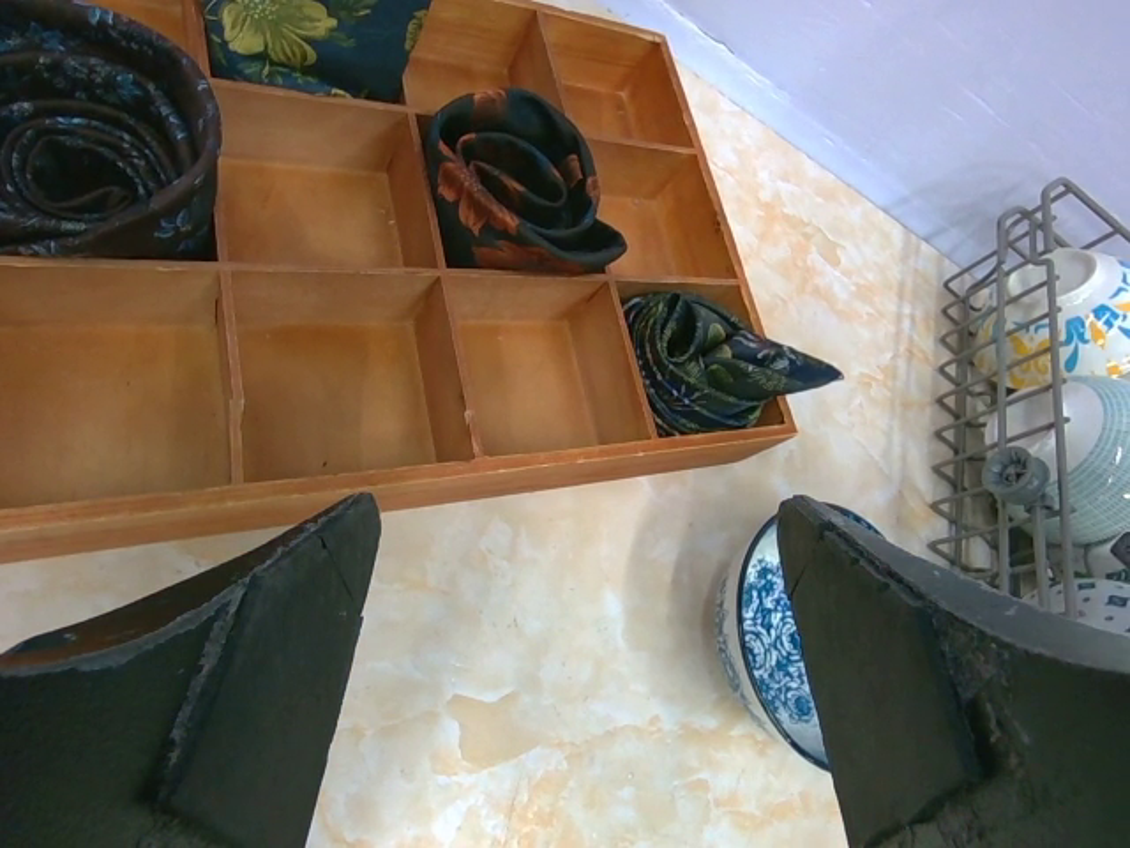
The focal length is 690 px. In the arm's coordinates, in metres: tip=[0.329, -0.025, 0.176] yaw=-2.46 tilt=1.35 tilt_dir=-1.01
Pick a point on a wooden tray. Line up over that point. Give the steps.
Wooden tray: pixel (195, 398)
Going straight down, the gripper lands at: (404, 627)
Error right in the picture ≈ -0.094 m
Error up in the picture ≈ 0.080 m
Picture right, in the arm's axes = (cos(yaw), sin(yaw)) = (cos(-2.46), sin(-2.46)) = (-0.777, -0.630)
Picture up, in the arm's axes = (-sin(yaw), cos(yaw)) = (0.630, -0.777)
Move = error right × picture right + error up × picture up = -0.094 × (-0.777, -0.630) + 0.080 × (0.630, -0.777) = (0.123, -0.003) m
Target = tip + move = (0.329, -0.025) + (0.123, -0.003) = (0.452, -0.028) m
Distance to move = √(0.123² + (-0.003)²) = 0.123 m
Already lined up (within 0.02 m)? 0.123 ≥ 0.02, so no
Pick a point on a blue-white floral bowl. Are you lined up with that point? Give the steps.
Blue-white floral bowl: pixel (760, 640)
Going straight down, the gripper lands at: (404, 627)
Error right in the picture ≈ 0.176 m
Error up in the picture ≈ 0.006 m
Picture right, in the arm's axes = (cos(yaw), sin(yaw)) = (cos(-2.46), sin(-2.46)) = (-0.777, -0.630)
Picture up, in the arm's axes = (-sin(yaw), cos(yaw)) = (0.630, -0.777)
Move = error right × picture right + error up × picture up = 0.176 × (-0.777, -0.630) + 0.006 × (0.630, -0.777) = (-0.133, -0.116) m
Target = tip + move = (0.329, -0.025) + (-0.133, -0.116) = (0.196, -0.141) m
Distance to move = √((-0.133)² + (-0.116)²) = 0.176 m
Lined up (within 0.02 m)? 0.176 ≥ 0.02, so no
